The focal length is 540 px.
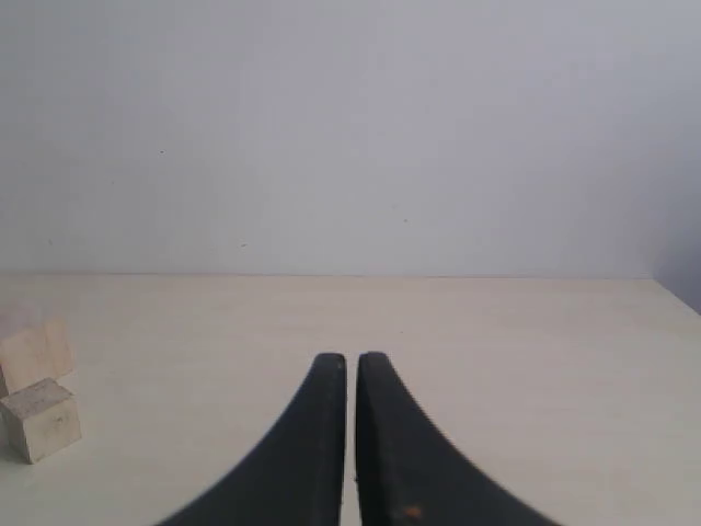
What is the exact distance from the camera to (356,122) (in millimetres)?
624

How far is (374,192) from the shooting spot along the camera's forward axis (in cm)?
66.0

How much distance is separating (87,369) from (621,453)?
464 mm

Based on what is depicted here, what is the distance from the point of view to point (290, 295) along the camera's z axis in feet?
2.136

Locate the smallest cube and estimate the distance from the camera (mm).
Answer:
(42,419), 399 mm

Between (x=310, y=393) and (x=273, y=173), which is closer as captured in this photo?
(x=310, y=393)

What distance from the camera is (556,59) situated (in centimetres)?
59.8

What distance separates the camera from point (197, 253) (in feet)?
2.285

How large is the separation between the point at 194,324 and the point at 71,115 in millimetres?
279

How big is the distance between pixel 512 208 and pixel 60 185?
21.62 inches

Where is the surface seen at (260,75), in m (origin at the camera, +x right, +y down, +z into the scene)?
(-0.099, -0.184, 0.601)

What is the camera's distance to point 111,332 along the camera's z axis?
22.16 inches

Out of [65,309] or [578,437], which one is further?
[65,309]

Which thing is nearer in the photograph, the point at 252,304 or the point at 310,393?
the point at 310,393

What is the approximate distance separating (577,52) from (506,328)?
312mm

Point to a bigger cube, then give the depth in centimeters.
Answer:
(35, 350), 48.1 centimeters

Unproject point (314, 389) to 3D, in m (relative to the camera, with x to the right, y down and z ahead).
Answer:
(-0.006, 0.027, 0.097)

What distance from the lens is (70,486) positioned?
1.249ft

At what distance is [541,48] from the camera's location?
1.948ft
